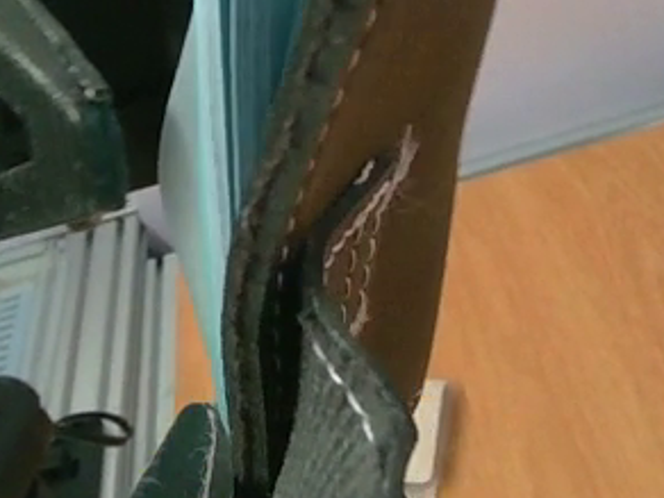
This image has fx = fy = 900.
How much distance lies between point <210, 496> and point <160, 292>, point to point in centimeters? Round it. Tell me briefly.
From point <210, 496> to point <160, 292> it is 67 cm.
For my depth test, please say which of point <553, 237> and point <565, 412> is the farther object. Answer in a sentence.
Of the pair point <553, 237> and point <565, 412>, the one farther out is point <553, 237>.
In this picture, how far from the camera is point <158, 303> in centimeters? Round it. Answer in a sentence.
From the viewpoint of this photo, point <158, 303> is 72 cm away.
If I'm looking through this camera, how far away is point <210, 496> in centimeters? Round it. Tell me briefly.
Judging by eye, point <210, 496> is 7 cm from the camera.
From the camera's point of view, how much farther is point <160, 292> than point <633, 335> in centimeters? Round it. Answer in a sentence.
From the viewpoint, point <160, 292> is farther than point <633, 335> by approximately 16 cm.
